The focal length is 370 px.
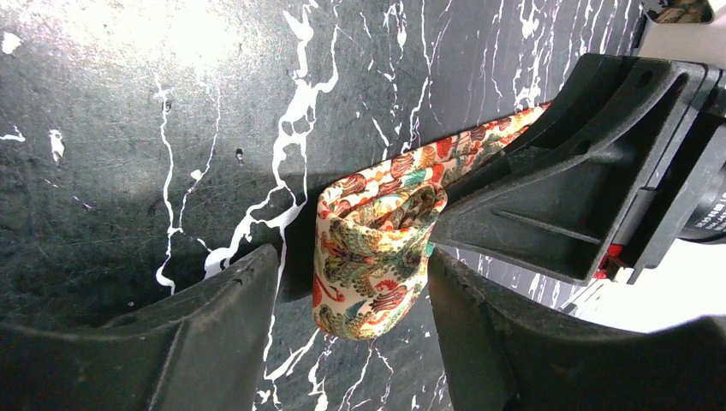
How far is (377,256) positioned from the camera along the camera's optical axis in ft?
0.447

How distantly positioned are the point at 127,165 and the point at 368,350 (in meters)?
0.166

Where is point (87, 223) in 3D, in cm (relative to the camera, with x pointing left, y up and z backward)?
(7.6, -0.4, -10.3)

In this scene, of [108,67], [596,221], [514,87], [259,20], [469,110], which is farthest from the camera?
[514,87]

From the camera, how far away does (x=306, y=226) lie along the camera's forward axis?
161mm

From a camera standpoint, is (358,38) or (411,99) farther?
(411,99)

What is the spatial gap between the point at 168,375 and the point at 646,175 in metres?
0.179

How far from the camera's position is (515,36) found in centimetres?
24.4

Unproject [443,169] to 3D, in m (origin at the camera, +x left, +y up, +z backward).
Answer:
(-0.049, 0.022, -0.209)

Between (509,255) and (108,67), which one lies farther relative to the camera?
(509,255)

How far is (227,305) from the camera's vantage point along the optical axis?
0.092m

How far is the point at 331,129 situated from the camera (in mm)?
156

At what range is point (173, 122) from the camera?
11.2 cm

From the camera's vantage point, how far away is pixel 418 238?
0.144 m

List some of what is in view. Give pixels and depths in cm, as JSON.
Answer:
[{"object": "small loose coil", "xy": [371, 265], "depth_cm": 13.8}]

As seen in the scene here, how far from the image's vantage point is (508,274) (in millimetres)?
354

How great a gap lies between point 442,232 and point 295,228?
0.072 meters

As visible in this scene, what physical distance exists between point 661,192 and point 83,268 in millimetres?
216
